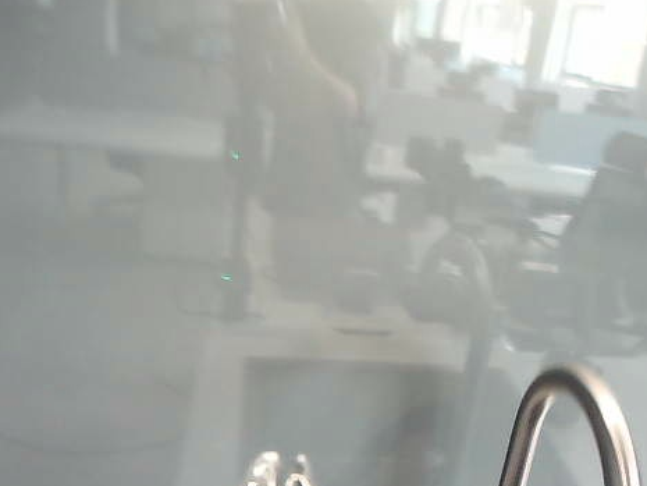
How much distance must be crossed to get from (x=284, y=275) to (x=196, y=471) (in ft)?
0.746

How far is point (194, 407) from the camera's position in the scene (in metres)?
0.608

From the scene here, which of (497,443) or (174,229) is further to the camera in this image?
(497,443)

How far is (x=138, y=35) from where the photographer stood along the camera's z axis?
47.7 cm

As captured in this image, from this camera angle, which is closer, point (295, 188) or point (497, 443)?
point (295, 188)

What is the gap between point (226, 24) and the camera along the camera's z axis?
479mm

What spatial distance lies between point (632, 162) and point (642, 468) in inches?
14.18

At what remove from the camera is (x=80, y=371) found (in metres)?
0.579

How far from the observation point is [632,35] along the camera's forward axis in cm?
51.3

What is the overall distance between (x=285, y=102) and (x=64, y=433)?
37.1 cm

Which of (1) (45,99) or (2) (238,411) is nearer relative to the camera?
(1) (45,99)

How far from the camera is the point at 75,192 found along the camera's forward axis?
0.517 meters

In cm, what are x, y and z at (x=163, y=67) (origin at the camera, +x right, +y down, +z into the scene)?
(-12.2, -13.5, 48.7)

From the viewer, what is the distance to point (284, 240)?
55.1 cm

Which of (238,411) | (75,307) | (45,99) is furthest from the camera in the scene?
(238,411)

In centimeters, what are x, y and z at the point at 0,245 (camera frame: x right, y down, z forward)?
(-26.3, 0.2, 52.6)

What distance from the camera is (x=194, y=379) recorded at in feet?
1.957

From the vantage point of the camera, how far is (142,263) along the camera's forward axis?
545mm

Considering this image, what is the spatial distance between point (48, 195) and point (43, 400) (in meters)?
0.197

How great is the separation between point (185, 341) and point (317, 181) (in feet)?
0.629

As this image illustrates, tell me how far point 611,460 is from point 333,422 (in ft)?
0.927

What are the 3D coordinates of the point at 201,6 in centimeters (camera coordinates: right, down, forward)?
(-9.1, -17.7, 47.2)

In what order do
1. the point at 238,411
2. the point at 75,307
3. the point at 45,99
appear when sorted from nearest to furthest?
the point at 45,99
the point at 75,307
the point at 238,411
